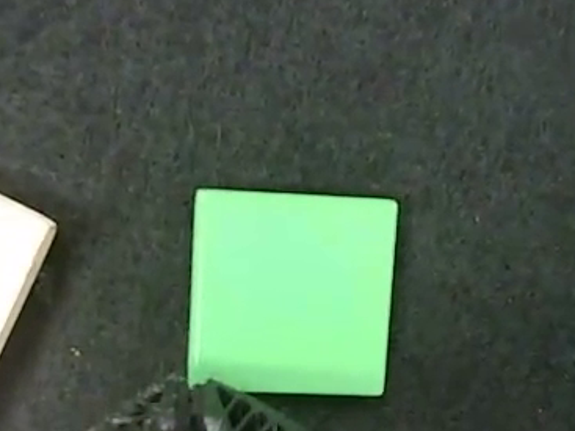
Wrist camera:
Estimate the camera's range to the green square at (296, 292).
0.128 meters
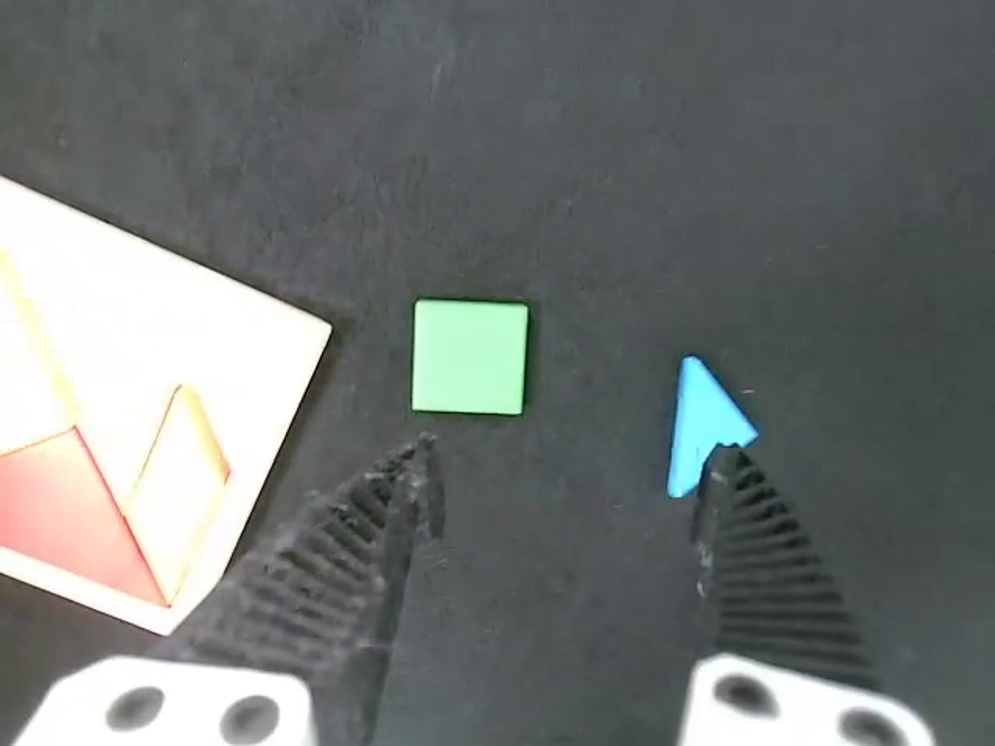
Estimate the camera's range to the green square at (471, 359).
0.227 meters
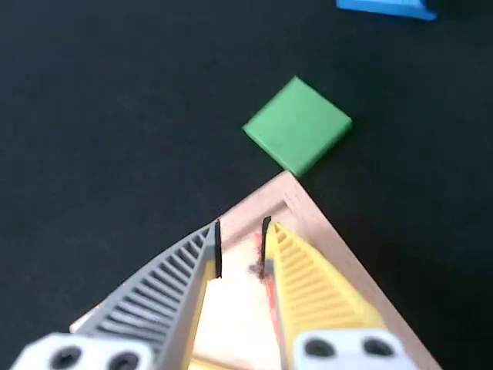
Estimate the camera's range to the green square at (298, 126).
0.157 meters
